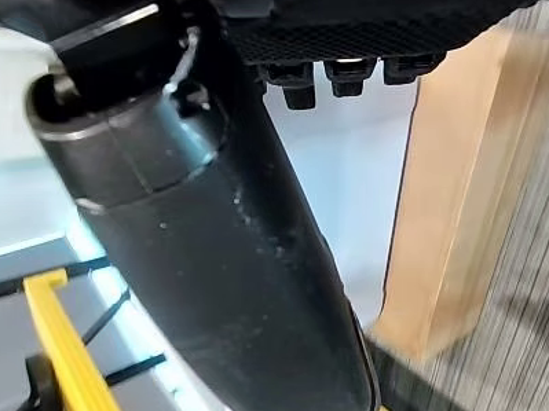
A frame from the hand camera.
camera range to point column 245, row 363 ... 81 mm
point column 95, row 202 camera range ... 64 mm
point column 143, row 212 z-depth ... 65 mm
point column 511, row 307 ↔ point column 493, row 364 distance ... 134 mm
range point column 55, row 142 to point column 95, row 202 ... 10 mm
lens-to-point column 55, row 142 distance ... 59 mm
